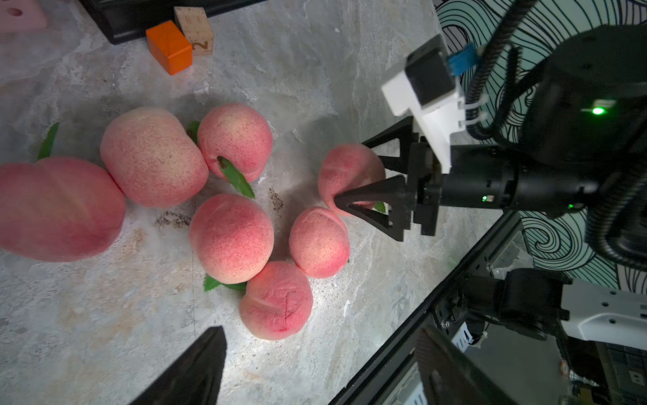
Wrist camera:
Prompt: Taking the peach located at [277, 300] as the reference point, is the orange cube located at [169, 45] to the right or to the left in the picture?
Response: left

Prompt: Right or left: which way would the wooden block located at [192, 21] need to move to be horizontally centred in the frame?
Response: right

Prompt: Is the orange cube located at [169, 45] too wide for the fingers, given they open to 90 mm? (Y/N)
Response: N

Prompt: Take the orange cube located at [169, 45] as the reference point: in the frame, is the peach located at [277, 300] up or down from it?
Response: down

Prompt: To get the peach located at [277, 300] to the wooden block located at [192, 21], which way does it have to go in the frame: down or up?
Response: up

